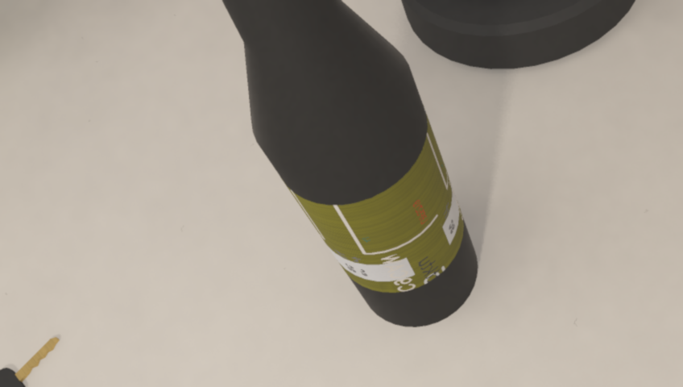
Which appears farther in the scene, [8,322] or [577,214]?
[8,322]

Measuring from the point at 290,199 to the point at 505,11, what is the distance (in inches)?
6.06

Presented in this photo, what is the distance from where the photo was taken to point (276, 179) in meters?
0.438

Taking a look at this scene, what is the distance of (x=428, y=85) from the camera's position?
1.444ft

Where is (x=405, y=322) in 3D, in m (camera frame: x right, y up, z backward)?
(0.030, -0.061, -0.361)

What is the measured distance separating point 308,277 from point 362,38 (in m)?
0.183

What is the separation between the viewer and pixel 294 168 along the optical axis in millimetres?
258

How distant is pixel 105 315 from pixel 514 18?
0.273 metres

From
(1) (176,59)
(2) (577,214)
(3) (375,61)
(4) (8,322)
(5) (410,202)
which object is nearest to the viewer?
(3) (375,61)

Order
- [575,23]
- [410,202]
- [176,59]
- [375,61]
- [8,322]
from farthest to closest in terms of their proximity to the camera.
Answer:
[176,59] → [8,322] → [575,23] → [410,202] → [375,61]

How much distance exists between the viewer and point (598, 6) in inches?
15.56

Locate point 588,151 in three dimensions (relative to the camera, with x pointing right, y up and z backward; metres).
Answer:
(0.124, 0.021, -0.385)

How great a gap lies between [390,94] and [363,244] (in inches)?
2.78

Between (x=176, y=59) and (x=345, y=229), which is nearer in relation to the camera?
(x=345, y=229)

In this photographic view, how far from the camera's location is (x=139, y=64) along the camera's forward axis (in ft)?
1.736

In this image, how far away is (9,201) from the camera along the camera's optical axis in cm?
49.7

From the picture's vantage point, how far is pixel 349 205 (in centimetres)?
27.3

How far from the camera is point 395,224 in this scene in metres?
0.288

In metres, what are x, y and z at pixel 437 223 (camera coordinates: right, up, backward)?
(0.039, -0.012, -0.306)

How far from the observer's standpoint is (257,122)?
0.259 metres

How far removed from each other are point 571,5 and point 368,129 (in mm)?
197

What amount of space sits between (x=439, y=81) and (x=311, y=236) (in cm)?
11.7

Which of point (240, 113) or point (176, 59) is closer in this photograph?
point (240, 113)
